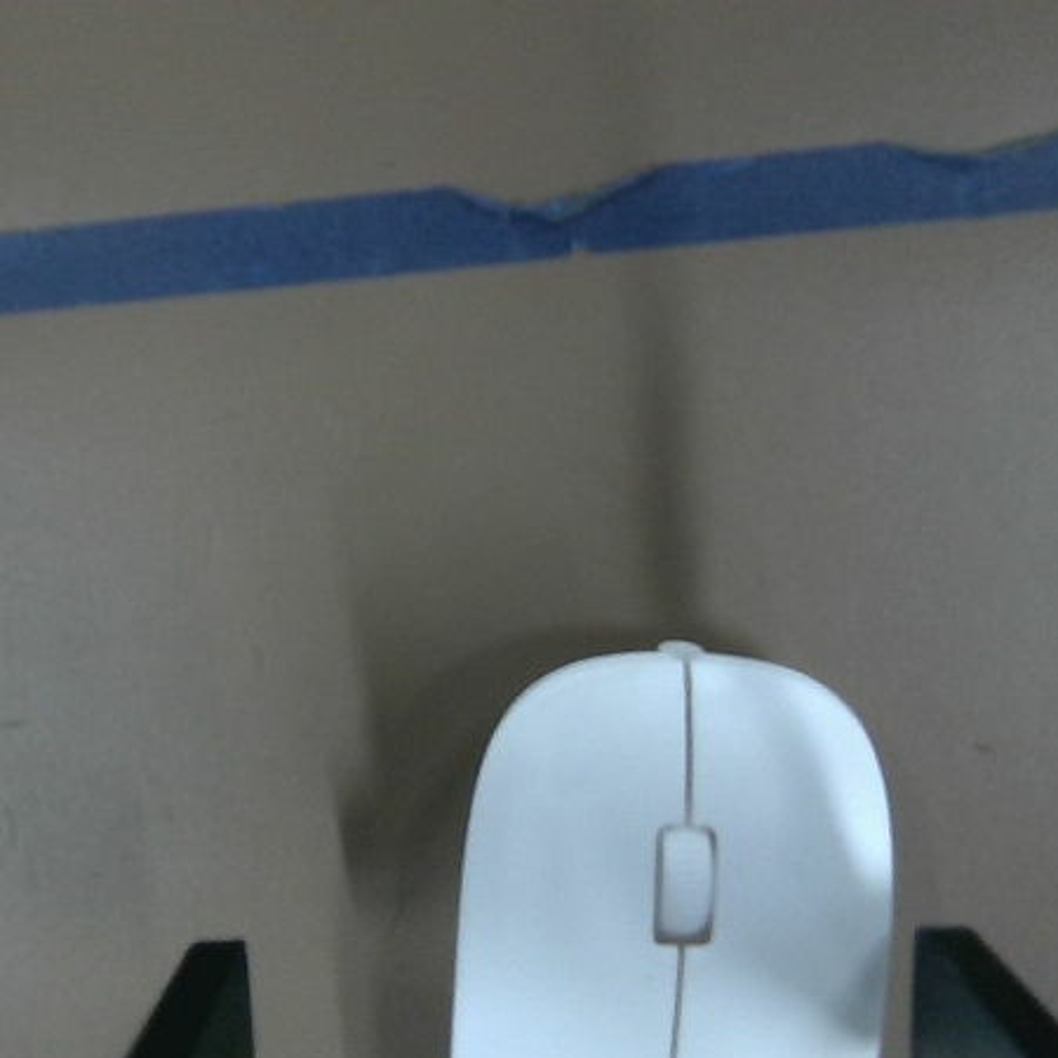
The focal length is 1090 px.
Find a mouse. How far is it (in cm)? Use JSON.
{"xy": [673, 899], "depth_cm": 15.5}
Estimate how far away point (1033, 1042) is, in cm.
11.4
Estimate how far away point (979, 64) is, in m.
0.134
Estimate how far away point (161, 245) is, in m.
0.138
